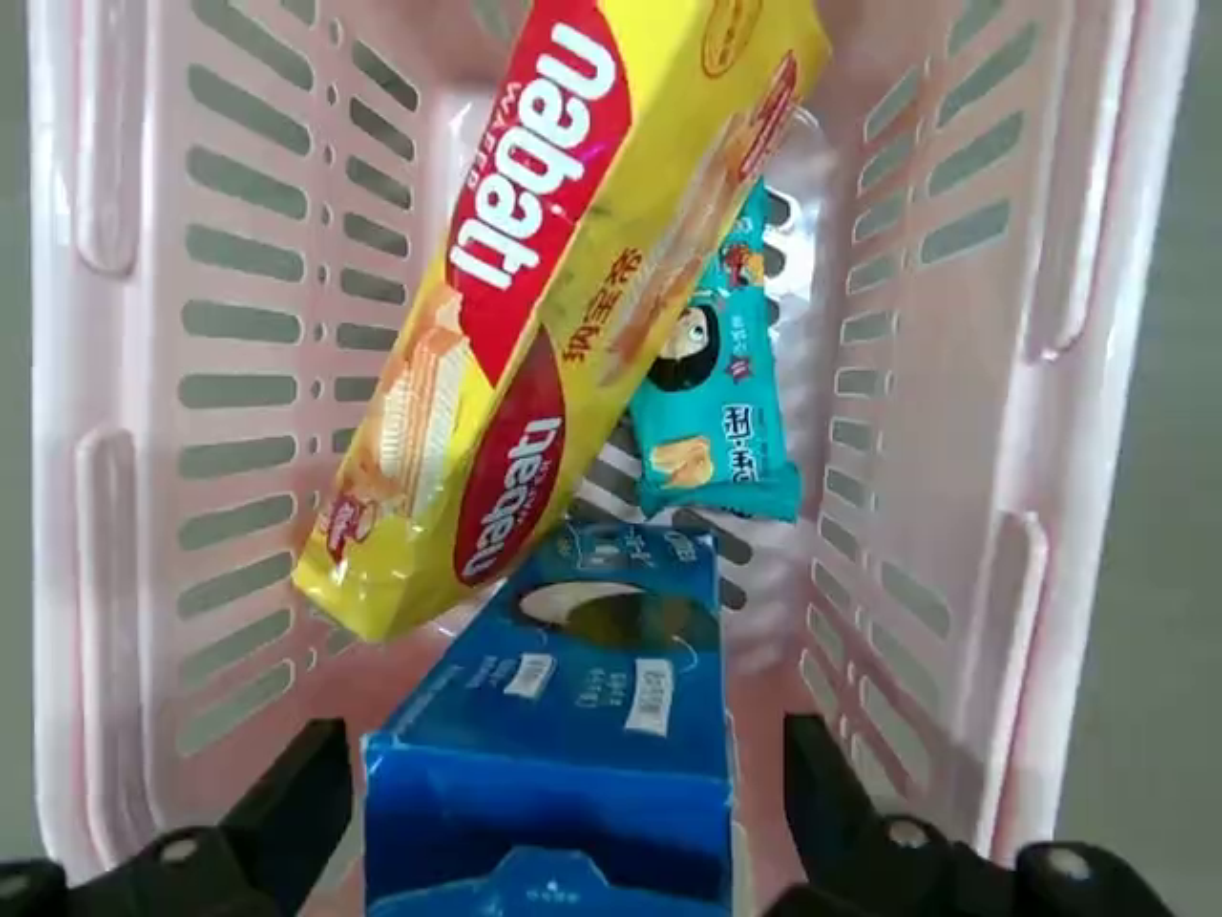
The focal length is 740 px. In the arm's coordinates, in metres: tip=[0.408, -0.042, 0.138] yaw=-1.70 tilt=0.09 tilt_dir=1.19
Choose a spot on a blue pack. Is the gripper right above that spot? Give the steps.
Blue pack: pixel (556, 765)
Spot straight below the gripper: (572, 720)
Offset right in the image ≈ 0.003 m
Offset up in the image ≈ 0.013 m, after correcting for the viewing angle (in raw pixels, the point is below the landing spot)
Image right, in the arm's axes = (cos(yaw), sin(yaw)) = (cos(-1.70), sin(-1.70)) = (-0.129, -0.992)
Image up, in the arm's axes = (-sin(yaw), cos(yaw)) = (0.992, -0.129)
Move = offset right × image right + offset up × image up = 0.003 × (-0.129, -0.992) + 0.013 × (0.992, -0.129) = (0.013, -0.005) m
New position = tip + move = (0.408, -0.042) + (0.013, -0.005) = (0.421, -0.047) m
Length of the move = √(0.013² + (-0.005)²) = 0.014 m
Lined up (within 0.02 m)? 0.014 < 0.02, so yes
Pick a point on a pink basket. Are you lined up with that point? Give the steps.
Pink basket: pixel (134, 285)
Spot straight below the gripper: (572, 720)
Offset right in the image ≈ -0.089 m
Offset up in the image ≈ 0.091 m
Image right, in the arm's axes = (cos(yaw), sin(yaw)) = (cos(-1.70), sin(-1.70)) = (-0.129, -0.992)
Image up, in the arm's axes = (-sin(yaw), cos(yaw)) = (0.992, -0.129)
Move = offset right × image right + offset up × image up = -0.089 × (-0.129, -0.992) + 0.091 × (0.992, -0.129) = (0.102, 0.077) m
New position = tip + move = (0.408, -0.042) + (0.102, 0.077) = (0.510, 0.035) m
Length of the move = √(0.102² + 0.077²) = 0.128 m
Lined up (within 0.02 m)? 0.128 ≥ 0.02, so no
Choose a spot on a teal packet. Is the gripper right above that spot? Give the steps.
Teal packet: pixel (713, 392)
Spot straight below the gripper: (572, 720)
Offset right in the image ≈ 0.032 m
Offset up in the image ≈ 0.069 m
Image right, in the arm's axes = (cos(yaw), sin(yaw)) = (cos(-1.70), sin(-1.70)) = (-0.129, -0.992)
Image up, in the arm's axes = (-sin(yaw), cos(yaw)) = (0.992, -0.129)
Move = offset right × image right + offset up × image up = 0.032 × (-0.129, -0.992) + 0.069 × (0.992, -0.129) = (0.064, -0.041) m
New position = tip + move = (0.408, -0.042) + (0.064, -0.041) = (0.472, -0.083) m
Length of the move = √(0.064² + (-0.041)²) = 0.076 m
Lined up (within 0.02 m)? 0.076 ≥ 0.02, so no
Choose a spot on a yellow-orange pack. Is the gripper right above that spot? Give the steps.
Yellow-orange pack: pixel (556, 285)
Spot straight below the gripper: (572, 720)
Offset right in the image ≈ -0.006 m
Offset up in the image ≈ 0.094 m
Image right, in the arm's axes = (cos(yaw), sin(yaw)) = (cos(-1.70), sin(-1.70)) = (-0.129, -0.992)
Image up, in the arm's axes = (-sin(yaw), cos(yaw)) = (0.992, -0.129)
Move = offset right × image right + offset up × image up = -0.006 × (-0.129, -0.992) + 0.094 × (0.992, -0.129) = (0.094, -0.006) m
New position = tip + move = (0.408, -0.042) + (0.094, -0.006) = (0.502, -0.048) m
Length of the move = √(0.094² + (-0.006)²) = 0.094 m
Lined up (within 0.02 m)? 0.094 ≥ 0.02, so no
